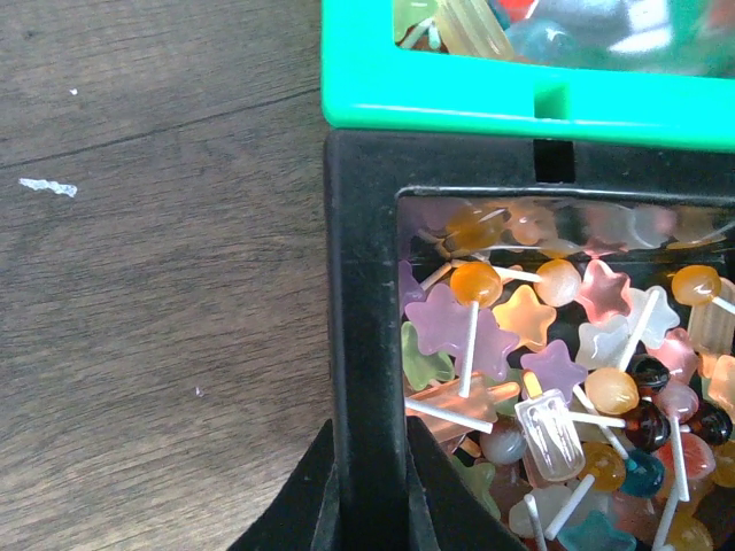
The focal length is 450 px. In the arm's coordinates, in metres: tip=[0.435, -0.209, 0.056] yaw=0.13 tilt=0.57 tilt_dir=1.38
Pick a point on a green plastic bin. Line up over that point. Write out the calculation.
Green plastic bin: at (379, 85)
Going straight down, the gripper lands at: (375, 443)
Offset right in the picture: about -0.005 m
Offset up in the picture: about 0.059 m
Picture right, in the arm's axes = (cos(yaw), sin(yaw)) = (cos(0.13), sin(0.13)) = (0.992, 0.130)
Picture up, in the arm's axes = (-sin(yaw), cos(yaw)) = (-0.130, 0.992)
Move = offset right * picture right + offset up * picture up = -0.005 * (0.992, 0.130) + 0.059 * (-0.130, 0.992) = (-0.013, 0.058) m
Goal = tip + move = (0.435, -0.209) + (-0.013, 0.058) = (0.422, -0.151) m
Length of the move = sqrt((-0.013)^2 + 0.058^2) = 0.059 m
Already lined up (within 0.02 m)? 0.059 >= 0.02, so no
